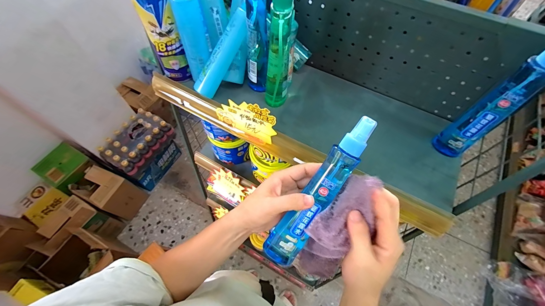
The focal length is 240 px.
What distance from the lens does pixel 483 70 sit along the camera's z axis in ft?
1.252

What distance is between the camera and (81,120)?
1301mm

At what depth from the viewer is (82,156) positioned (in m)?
1.297

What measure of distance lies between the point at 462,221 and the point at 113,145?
2.133 m

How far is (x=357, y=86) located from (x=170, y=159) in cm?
140.4

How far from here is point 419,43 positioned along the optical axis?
1.310 ft

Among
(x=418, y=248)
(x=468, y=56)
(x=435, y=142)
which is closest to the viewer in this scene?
(x=468, y=56)

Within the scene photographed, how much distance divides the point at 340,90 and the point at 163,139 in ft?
3.910

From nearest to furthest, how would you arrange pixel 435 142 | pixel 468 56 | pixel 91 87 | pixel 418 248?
1. pixel 468 56
2. pixel 435 142
3. pixel 91 87
4. pixel 418 248

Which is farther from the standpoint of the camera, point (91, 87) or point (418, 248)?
point (418, 248)

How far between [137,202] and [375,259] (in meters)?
1.546

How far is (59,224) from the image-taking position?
3.831ft

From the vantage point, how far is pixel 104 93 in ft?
4.295

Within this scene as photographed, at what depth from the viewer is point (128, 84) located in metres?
1.539

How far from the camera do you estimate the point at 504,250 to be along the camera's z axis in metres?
1.331

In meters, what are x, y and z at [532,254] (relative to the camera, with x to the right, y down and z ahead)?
(1.354, 0.528, 1.248)

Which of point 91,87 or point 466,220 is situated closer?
point 91,87

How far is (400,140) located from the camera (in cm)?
44.7

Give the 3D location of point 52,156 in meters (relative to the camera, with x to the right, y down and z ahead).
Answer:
(-1.162, 0.019, 1.266)

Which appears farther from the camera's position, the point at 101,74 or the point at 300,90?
the point at 101,74

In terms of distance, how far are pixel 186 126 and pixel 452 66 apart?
64.11 inches

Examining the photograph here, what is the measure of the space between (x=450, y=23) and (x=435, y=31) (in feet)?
0.069

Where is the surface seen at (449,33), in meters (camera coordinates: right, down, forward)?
(0.270, -0.183, 0.366)
